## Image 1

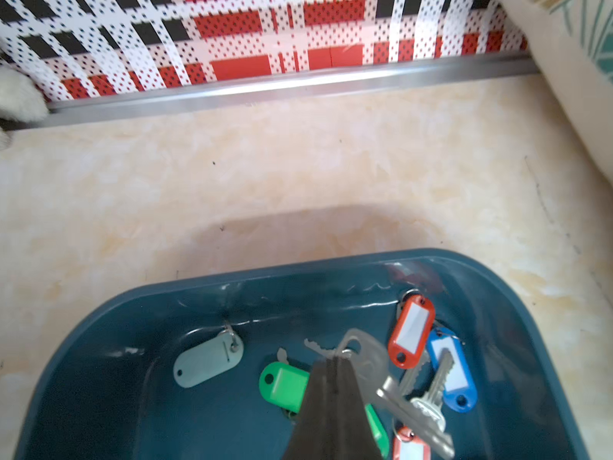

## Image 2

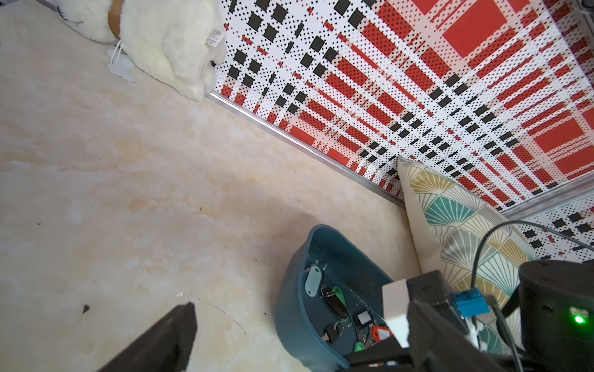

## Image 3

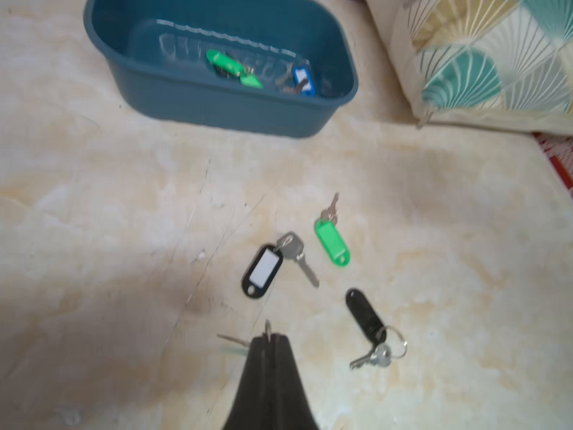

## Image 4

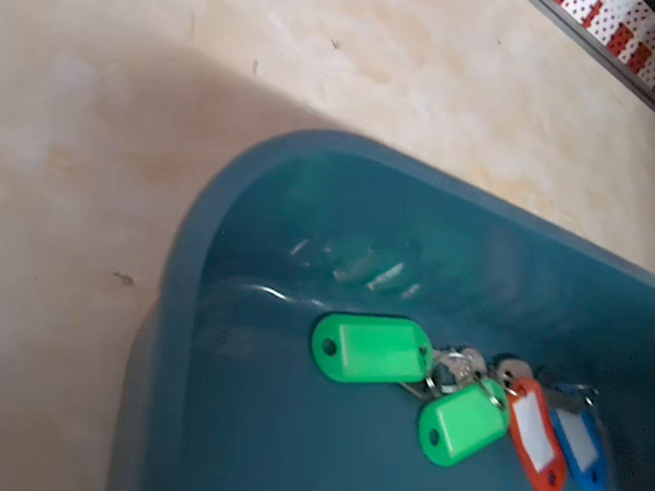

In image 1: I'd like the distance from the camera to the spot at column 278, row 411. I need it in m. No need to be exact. The depth is 0.17 m.
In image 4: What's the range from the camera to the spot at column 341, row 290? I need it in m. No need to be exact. 0.20 m.
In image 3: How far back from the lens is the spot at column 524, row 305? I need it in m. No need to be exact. I'd say 0.31 m.
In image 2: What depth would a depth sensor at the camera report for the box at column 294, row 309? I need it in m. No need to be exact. Close to 0.23 m.
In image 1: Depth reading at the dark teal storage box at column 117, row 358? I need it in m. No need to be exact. Depth: 0.16 m.
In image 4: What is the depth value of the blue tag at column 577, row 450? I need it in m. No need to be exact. That's 0.25 m.
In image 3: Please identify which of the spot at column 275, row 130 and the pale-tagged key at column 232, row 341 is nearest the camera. Should be the pale-tagged key at column 232, row 341.
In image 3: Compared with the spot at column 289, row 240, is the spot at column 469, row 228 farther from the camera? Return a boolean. True
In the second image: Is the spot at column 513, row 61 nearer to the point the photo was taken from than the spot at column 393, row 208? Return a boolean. True
